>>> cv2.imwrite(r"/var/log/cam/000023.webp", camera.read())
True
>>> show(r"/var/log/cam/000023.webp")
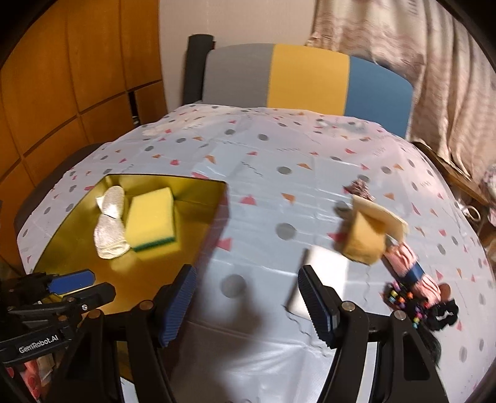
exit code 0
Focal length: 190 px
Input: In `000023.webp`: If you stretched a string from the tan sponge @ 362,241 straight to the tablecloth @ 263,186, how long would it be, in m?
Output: 0.204
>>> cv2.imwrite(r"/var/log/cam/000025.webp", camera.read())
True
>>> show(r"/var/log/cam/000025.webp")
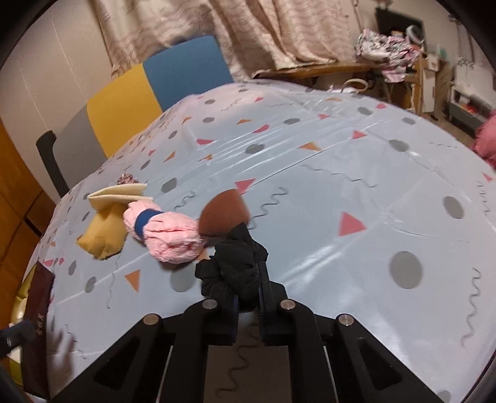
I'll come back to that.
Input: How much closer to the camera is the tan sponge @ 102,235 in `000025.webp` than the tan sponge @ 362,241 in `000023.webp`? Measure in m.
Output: 0.036
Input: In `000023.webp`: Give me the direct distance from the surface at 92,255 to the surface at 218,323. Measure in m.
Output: 0.235
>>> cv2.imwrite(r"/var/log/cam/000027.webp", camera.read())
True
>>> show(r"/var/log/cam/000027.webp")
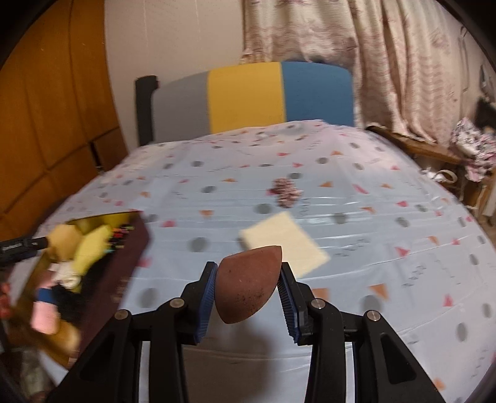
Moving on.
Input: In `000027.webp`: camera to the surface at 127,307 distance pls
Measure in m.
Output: 0.198
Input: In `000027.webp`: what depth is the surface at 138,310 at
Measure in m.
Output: 0.196
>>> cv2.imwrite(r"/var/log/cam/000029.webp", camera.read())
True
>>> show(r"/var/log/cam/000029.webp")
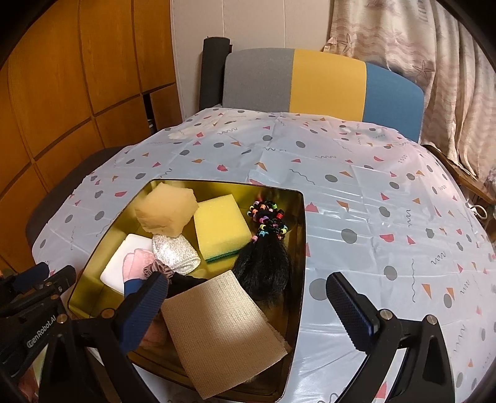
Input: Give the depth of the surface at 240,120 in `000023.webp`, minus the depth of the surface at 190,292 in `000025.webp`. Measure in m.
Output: 0.423
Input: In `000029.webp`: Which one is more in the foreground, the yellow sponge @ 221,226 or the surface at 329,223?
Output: yellow sponge @ 221,226
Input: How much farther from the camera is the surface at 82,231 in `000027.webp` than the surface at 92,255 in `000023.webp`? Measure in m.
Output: 0.086
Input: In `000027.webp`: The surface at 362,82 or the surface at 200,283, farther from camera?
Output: surface at 362,82
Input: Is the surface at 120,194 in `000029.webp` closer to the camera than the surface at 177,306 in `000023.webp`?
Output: No
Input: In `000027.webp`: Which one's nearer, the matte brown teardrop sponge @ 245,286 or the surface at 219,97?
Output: matte brown teardrop sponge @ 245,286
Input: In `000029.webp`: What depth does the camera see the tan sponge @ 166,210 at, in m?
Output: 0.226
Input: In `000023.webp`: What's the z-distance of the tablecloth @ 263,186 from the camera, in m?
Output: 0.356
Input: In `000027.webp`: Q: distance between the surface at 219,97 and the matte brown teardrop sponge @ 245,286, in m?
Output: 0.987
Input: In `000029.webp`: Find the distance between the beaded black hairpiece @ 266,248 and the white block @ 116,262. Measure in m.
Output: 0.219
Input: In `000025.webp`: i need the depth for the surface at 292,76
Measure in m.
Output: 0.609
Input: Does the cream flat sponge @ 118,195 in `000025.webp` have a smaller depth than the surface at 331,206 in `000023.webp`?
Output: Yes
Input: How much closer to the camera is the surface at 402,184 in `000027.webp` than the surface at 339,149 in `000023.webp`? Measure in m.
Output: 0.129
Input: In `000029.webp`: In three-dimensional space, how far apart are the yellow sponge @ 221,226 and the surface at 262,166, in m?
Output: 0.210
